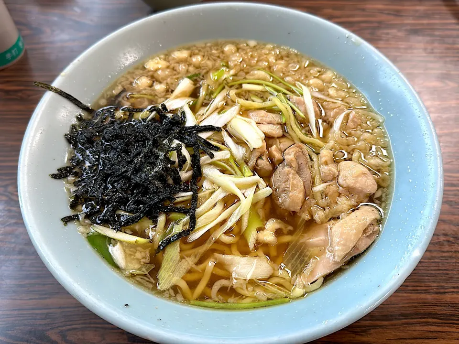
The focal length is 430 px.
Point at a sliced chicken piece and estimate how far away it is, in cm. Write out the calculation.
Location: (332, 264)
Opposite edges: (304, 280), (379, 228)
Span in the image = sqrt((379 - 304)^2 + (280 - 228)^2) = 91 px
Real span ≈ 4.4 cm
Depth = focal length * real span / span in the image = 430 * 4.4 / 91 = 20.8 cm
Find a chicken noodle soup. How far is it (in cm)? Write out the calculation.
Location: (228, 175)
Opposite edges: (54, 175), (391, 172)
Span in the image = sqrt((391 - 54)^2 + (175 - 172)^2) = 337 px
Real span ≈ 17.5 cm
Depth = focal length * real span / span in the image = 430 * 17.5 / 337 = 22.3 cm
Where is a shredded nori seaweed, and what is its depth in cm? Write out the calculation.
Location: (131, 164)
Opposite edges: (72, 155), (200, 176)
Span in the image = sqrt((200 - 72)^2 + (176 - 155)^2) = 130 px
Real span ≈ 6.7 cm
Depth = focal length * real span / span in the image = 430 * 6.7 / 130 = 22.2 cm
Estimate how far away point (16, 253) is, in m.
0.23
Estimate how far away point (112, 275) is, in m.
0.20
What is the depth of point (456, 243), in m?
0.23
